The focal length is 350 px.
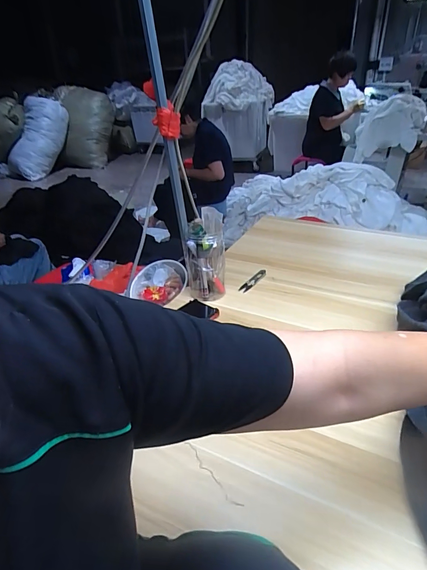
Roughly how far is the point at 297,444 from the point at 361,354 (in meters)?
0.24

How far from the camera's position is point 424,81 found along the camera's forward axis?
2.06 metres

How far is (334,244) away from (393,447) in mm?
631

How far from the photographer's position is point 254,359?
25.5 cm

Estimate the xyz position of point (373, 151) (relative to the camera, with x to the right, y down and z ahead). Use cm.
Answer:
(117.5, -98.1, 254.5)

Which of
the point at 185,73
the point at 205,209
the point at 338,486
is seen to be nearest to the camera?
the point at 338,486

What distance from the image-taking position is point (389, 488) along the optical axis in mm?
410

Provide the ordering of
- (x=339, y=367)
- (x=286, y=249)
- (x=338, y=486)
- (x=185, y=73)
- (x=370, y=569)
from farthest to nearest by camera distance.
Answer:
(x=286, y=249)
(x=185, y=73)
(x=338, y=486)
(x=370, y=569)
(x=339, y=367)

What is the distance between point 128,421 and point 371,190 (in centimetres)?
230.8

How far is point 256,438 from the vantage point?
47.6 centimetres

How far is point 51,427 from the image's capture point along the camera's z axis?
0.18 m

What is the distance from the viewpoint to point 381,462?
0.44 m

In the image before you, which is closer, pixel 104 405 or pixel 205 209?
pixel 104 405

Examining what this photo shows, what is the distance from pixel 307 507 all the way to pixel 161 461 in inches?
7.35

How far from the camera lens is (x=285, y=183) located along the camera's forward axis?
7.764 feet

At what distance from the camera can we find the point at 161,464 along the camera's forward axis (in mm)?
448

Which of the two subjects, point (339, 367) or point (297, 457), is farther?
point (297, 457)

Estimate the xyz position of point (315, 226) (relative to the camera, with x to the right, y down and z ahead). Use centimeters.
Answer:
(31.6, -18.1, 107.4)

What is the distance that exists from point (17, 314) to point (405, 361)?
286 mm

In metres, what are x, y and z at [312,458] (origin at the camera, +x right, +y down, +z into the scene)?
(0.128, 0.225, 0.448)

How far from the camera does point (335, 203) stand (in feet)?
6.92

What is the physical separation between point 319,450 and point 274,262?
0.53 meters
